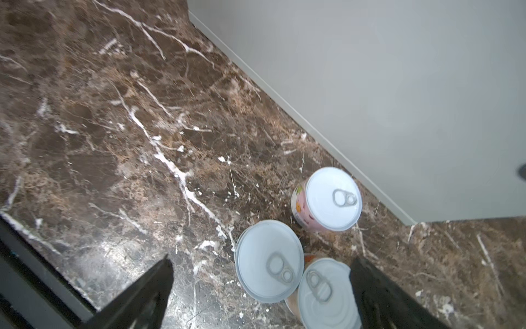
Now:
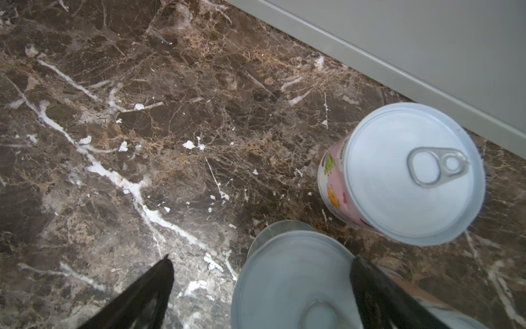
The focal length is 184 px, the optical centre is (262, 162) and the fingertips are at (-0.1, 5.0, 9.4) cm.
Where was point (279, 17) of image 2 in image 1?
[287, 107]
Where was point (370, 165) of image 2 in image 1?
[317, 191]
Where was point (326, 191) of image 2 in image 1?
[295, 204]
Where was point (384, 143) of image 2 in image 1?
[324, 183]
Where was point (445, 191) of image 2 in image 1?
[346, 210]
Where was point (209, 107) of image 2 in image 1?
[238, 141]
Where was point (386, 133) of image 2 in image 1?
[326, 179]
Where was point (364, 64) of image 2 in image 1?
[325, 144]
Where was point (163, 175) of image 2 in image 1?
[202, 172]
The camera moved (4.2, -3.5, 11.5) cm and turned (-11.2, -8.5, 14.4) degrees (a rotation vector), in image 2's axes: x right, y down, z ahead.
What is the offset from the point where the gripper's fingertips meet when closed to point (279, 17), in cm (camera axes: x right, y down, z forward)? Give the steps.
Match in image 1: (287, 107)
Lens distortion: small, but non-square pixels can throw off triangulation
Depth ≈ 17.5 cm
Right of the camera ≈ 1.6 cm
Down from the camera ≈ -13.0 cm
From the fingertips = (right, down, depth) - fingertips = (1.6, -13.0, 17.5) - (-0.1, 5.0, 9.4) = (1.7, -18.0, 8.1) cm
Between the fingers? no
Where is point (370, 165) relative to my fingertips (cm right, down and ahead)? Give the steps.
Match in image 1: (317, 191)
Lens distortion: small, but non-square pixels can throw off triangulation
Depth ≈ 10.5 cm
Right of the camera = (x - centre x) · depth / focal length = (370 - 262) · 10.5 / 184 = 6.2 cm
Down from the camera = (y - centre y) · depth / focal length = (165 - 162) · 10.5 / 184 = 0.2 cm
From the fingertips = (right, down, depth) - fingertips = (6.2, 0.2, 10.5) - (-0.1, 5.0, 9.4) = (6.3, -4.8, 1.1) cm
Between the fingers? no
